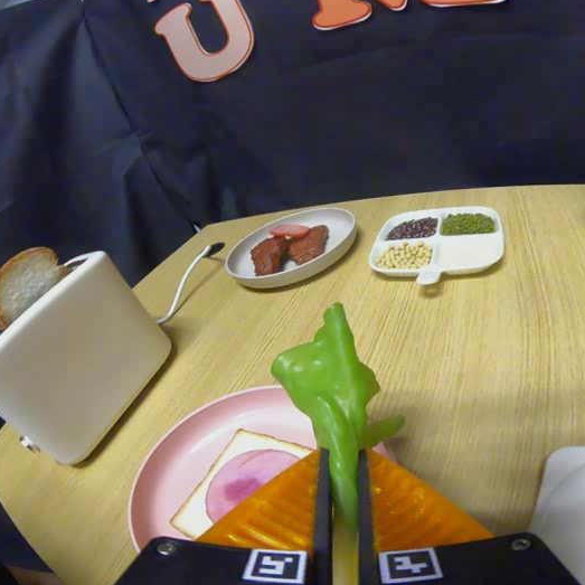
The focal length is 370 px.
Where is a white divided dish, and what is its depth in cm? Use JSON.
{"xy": [475, 251], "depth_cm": 38.8}
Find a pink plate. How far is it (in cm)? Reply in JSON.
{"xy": [180, 459], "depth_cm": 24.9}
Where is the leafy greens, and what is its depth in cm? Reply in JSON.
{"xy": [331, 392], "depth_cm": 15.5}
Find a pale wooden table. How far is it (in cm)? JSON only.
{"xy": [571, 358], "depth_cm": 24.9}
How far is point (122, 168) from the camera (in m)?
0.870
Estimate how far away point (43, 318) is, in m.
0.252
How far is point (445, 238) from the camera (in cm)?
42.1
